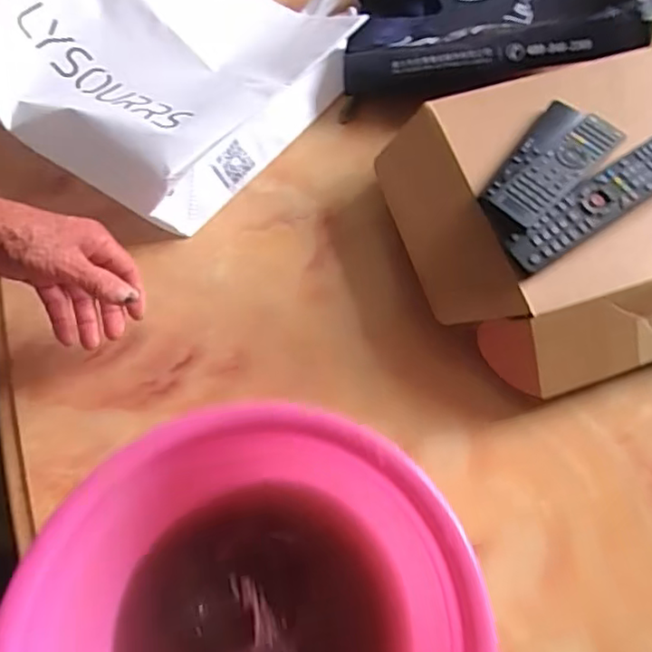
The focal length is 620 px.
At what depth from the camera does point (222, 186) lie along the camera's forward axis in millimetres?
676

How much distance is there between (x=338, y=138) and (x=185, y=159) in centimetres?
20.2

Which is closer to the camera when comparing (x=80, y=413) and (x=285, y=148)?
(x=80, y=413)

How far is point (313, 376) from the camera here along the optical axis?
1.982ft

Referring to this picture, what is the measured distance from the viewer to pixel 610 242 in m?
0.535

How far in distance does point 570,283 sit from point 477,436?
0.541 ft

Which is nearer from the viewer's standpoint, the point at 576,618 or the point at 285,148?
the point at 576,618

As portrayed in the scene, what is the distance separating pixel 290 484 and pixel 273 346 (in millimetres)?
144

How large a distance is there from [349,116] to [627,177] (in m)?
0.320

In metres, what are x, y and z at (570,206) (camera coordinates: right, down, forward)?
(0.220, -0.108, 0.537)

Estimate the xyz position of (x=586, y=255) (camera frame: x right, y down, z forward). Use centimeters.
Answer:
(23.1, -6.2, 53.2)

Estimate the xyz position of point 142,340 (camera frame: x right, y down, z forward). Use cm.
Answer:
(-18.0, 1.3, 62.8)

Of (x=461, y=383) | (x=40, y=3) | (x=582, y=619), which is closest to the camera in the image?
(x=582, y=619)

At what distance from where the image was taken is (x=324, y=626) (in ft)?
1.792

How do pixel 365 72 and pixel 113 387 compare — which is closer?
pixel 113 387

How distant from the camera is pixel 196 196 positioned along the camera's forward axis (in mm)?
663

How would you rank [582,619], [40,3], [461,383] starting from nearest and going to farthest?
[582,619], [461,383], [40,3]

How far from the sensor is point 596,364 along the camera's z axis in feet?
1.810

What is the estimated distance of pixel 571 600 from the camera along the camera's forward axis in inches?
20.56

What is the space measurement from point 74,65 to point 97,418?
39.0 centimetres

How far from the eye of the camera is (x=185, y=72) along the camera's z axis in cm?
71.0

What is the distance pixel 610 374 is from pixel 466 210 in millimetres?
201

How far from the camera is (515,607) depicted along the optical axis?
0.522 m
